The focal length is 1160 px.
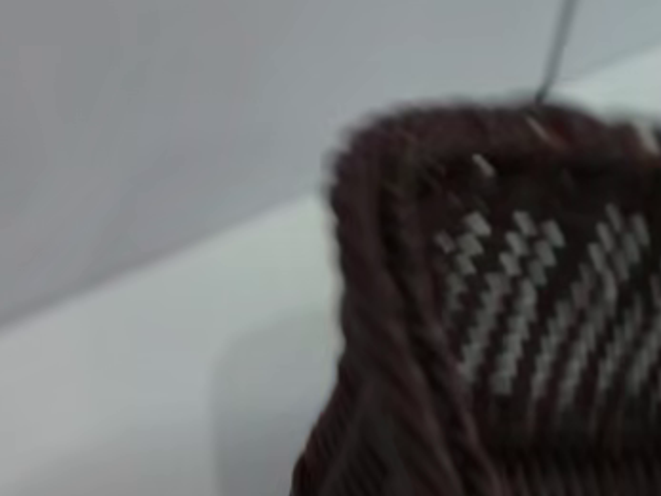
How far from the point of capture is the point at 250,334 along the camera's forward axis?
44.5 cm

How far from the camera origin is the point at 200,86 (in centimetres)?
39.3

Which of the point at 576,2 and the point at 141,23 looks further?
the point at 576,2

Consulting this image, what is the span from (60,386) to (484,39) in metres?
0.212

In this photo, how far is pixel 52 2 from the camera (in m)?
0.334

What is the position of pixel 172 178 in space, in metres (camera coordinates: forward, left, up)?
(0.421, 0.058, 0.025)

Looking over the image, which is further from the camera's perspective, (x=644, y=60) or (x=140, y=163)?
(x=644, y=60)

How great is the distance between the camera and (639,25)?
520 mm

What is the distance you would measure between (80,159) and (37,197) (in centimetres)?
2.0

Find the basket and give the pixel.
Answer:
(566, 430)

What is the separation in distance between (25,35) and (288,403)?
0.170 metres

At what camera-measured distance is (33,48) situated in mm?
342

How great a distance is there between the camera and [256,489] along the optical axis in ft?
1.346

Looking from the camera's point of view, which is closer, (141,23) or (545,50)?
(141,23)

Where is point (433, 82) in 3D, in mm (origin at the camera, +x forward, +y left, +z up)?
(467, -41, 66)

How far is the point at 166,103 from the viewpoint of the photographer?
390mm

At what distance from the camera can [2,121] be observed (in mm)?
356

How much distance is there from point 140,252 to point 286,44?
101 millimetres
